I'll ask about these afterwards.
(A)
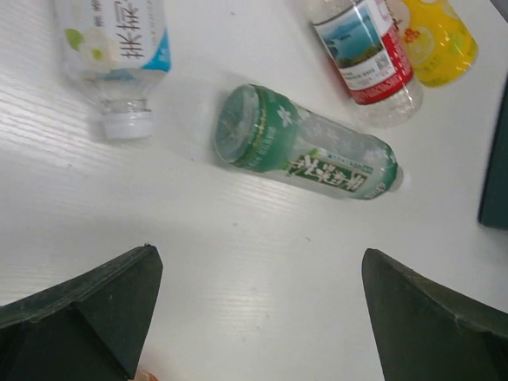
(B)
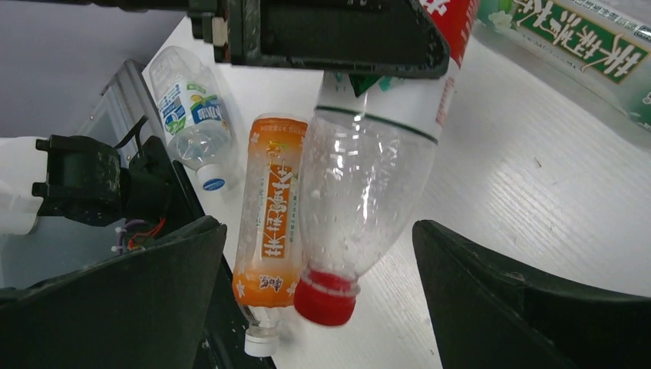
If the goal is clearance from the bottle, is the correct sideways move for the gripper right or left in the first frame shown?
right
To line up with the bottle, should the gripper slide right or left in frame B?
left
